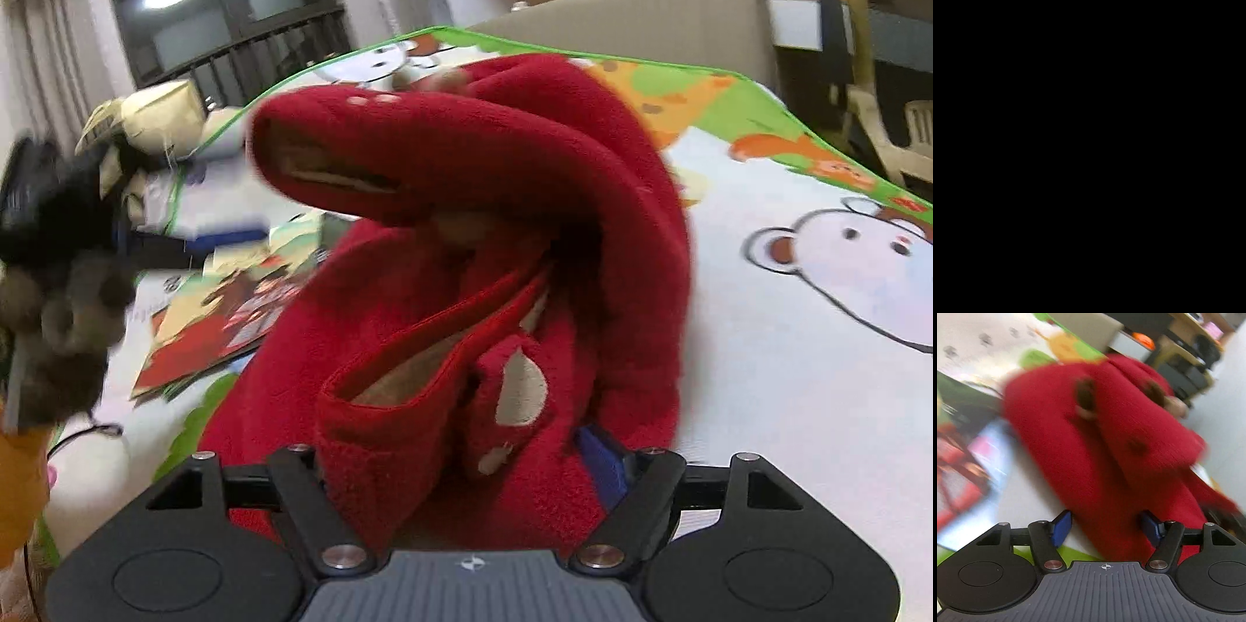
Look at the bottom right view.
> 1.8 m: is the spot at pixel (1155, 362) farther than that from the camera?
No.
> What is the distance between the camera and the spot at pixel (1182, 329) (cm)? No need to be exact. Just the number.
127
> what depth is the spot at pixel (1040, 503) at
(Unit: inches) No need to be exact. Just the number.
7
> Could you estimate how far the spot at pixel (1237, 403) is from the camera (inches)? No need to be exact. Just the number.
35
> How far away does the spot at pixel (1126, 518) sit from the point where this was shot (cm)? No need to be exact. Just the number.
13
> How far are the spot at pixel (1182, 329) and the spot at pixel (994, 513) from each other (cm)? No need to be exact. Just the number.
214
